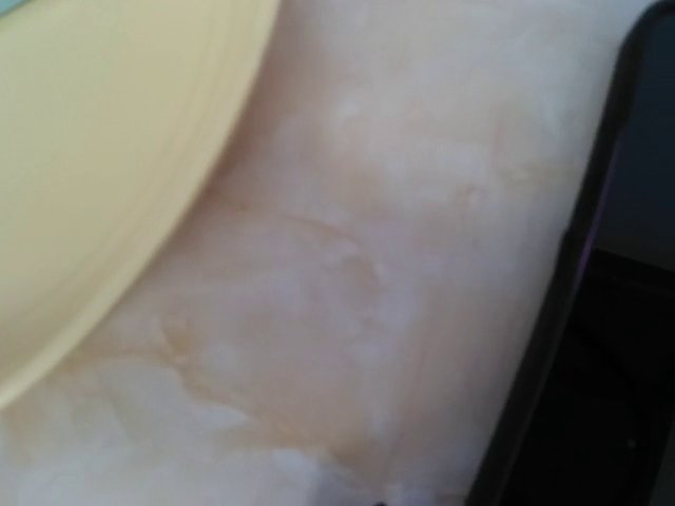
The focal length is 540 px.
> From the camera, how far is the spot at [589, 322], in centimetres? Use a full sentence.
From where the picture was taken, the spot at [589, 322] is about 9.5 cm away.
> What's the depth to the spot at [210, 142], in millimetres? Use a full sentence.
From the lens, the spot at [210, 142] is about 80 mm away.
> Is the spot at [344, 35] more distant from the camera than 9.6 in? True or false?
false
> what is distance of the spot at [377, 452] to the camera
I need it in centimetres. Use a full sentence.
The depth of the spot at [377, 452] is 9.9 cm.
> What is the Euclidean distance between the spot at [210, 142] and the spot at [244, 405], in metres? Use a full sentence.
In the real scene, the spot at [210, 142] and the spot at [244, 405] are separated by 0.052 m, point to point.
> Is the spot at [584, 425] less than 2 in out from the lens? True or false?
false
